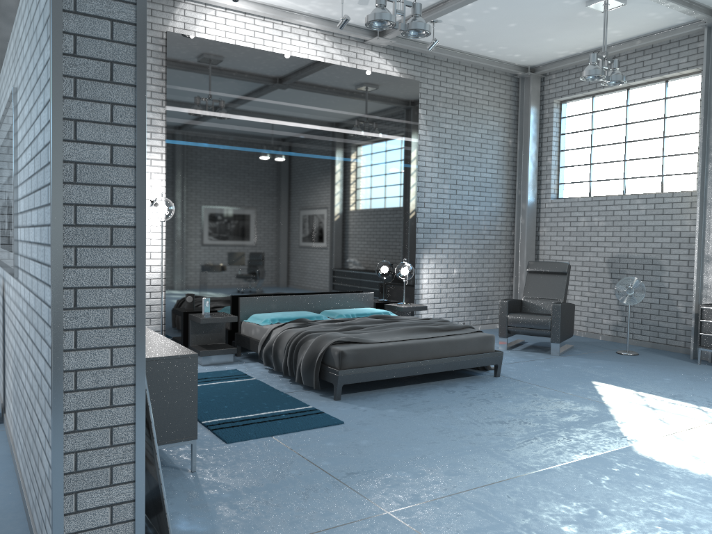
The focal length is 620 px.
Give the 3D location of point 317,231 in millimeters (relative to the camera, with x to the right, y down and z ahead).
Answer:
(-476, -433, 7602)

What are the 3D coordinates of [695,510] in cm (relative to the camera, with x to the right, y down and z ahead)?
(172, 124, 313)

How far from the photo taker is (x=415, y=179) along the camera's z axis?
8385 millimetres

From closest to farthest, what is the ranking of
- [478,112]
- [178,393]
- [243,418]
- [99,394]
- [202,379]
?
[99,394], [178,393], [243,418], [202,379], [478,112]

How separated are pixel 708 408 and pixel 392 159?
4695mm

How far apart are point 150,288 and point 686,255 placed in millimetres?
6399

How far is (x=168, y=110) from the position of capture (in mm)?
6553

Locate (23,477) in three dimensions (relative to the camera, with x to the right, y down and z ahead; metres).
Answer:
(-1.70, 1.08, 3.16)

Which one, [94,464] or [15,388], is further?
[15,388]

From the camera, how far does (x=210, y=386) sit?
5.50 meters

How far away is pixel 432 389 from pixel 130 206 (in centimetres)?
392

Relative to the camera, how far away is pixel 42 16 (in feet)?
7.54

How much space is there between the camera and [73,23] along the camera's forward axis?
2.09 m

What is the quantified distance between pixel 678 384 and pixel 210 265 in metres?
4.96

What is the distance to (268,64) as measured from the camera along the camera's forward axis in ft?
23.4

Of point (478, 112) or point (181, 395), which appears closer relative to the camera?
point (181, 395)

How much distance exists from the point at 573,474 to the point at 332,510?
1.49 meters

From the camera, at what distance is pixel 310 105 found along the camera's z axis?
7.47m

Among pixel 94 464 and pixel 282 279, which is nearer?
pixel 94 464

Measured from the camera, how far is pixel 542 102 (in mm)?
9477

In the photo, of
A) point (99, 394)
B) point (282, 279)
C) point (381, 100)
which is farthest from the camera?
point (381, 100)

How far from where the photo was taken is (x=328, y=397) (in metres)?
5.23

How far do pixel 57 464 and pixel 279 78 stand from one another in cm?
587
